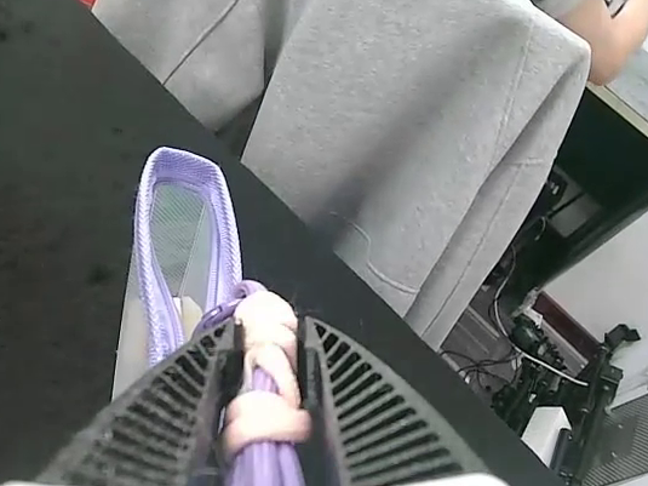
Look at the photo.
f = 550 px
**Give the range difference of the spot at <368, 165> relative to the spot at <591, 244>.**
-90.1 centimetres

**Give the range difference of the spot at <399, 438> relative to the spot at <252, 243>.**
-38.7 centimetres

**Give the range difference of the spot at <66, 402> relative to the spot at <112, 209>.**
-9.3 centimetres

